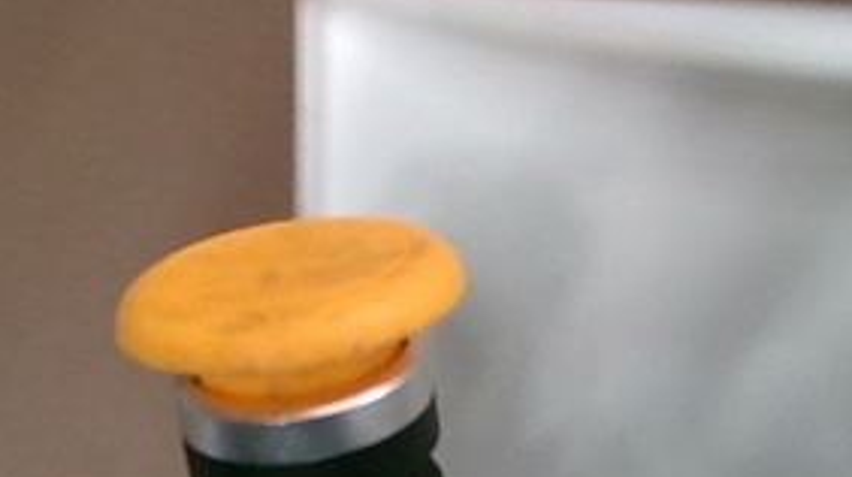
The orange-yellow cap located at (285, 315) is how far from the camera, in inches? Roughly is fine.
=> It's about 5in away.
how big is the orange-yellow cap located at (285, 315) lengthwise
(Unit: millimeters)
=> Looks like 40mm.
